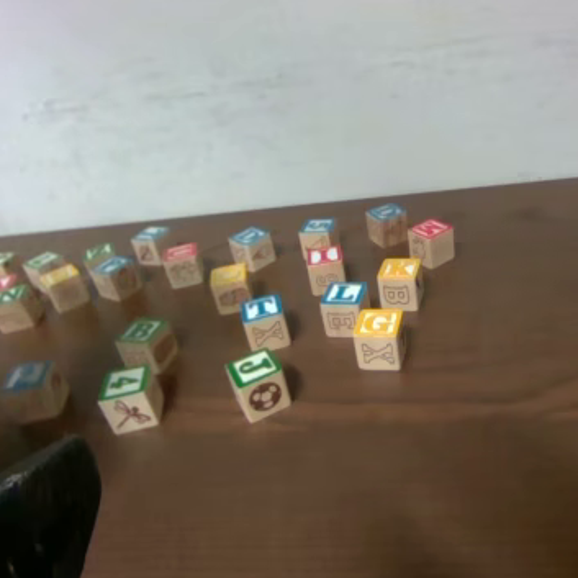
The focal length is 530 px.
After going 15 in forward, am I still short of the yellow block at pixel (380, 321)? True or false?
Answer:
false
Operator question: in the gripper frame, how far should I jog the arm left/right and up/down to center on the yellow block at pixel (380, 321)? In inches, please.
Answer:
0.6 in to the right, then 3.8 in down
